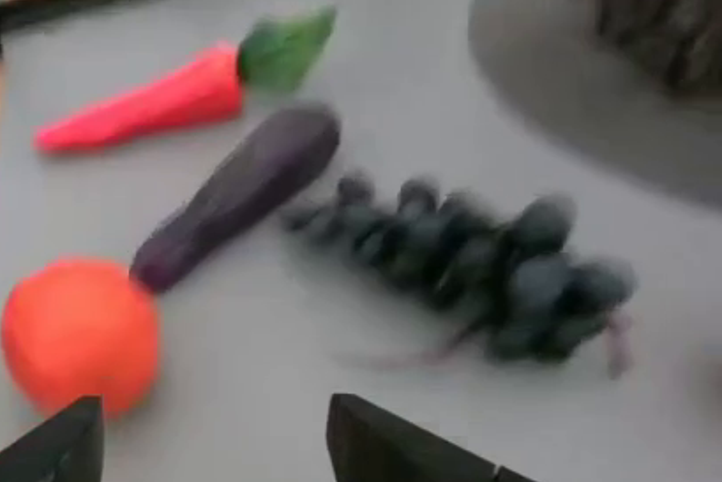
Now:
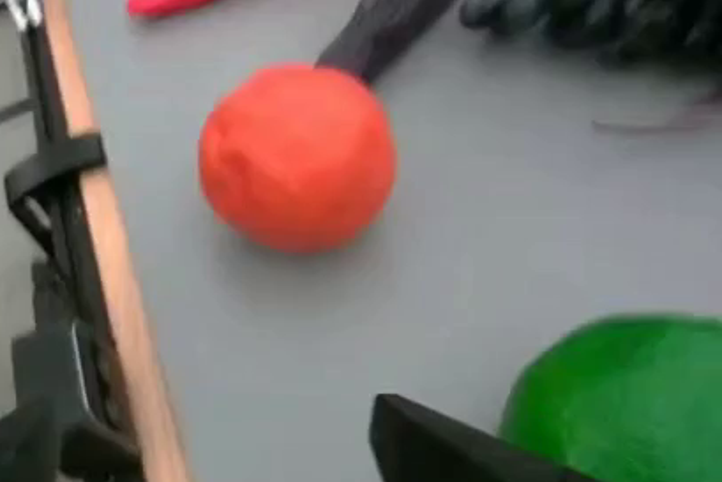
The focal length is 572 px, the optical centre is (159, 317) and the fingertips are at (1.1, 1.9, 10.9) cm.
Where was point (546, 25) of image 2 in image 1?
[350, 242]
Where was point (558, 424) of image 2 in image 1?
out of view
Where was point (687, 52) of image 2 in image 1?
[435, 297]
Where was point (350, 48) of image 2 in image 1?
[173, 237]
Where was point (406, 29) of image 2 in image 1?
[226, 225]
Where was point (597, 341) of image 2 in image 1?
out of view
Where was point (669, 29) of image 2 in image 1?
[421, 277]
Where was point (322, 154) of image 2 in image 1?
[75, 349]
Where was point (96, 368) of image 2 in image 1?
out of view
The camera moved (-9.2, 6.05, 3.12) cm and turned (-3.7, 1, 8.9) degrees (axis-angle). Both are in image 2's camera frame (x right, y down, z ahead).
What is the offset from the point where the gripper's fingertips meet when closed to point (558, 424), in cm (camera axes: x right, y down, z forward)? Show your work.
Same point in image 1: out of view, so can't triangulate
Depth by eye: about 13.8 cm
Right of the camera: about 9.8 cm
Down from the camera: about 2.6 cm
From the fingertips = (right, down, depth) - fingertips = (9.8, 2.6, 13.8) - (1.1, 1.9, 10.9) = (8.7, 0.7, 2.9) cm
Between the fingers? no
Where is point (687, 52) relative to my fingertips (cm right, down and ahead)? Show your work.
Same point in image 1: (435, 297)
Lens distortion: small
With the camera's turn undone = (435, 297) rotated by (3.7, -1, -8.9) degrees = (415, 219)
Shift in x = 415 - 687 = -272 px
Pixels from centre = 415 - 159 = 256 px
Depth = (focal length * move right - pixels from centre * move ahead) / shift = (572 * (-9.2) - 256 * 3.12) / (-272) = (-5262.4 - 798.72) / (-272) = -6061.12 / (-272) = 22.3 cm
Right of the camera: about 20.8 cm
Down from the camera: about -10.5 cm
From the fingertips = (right, down, depth) - fingertips = (20.8, -10.5, 22.3) - (1.1, 1.9, 10.9) = (19.7, -12.4, 11.4) cm
Between the fingers? no
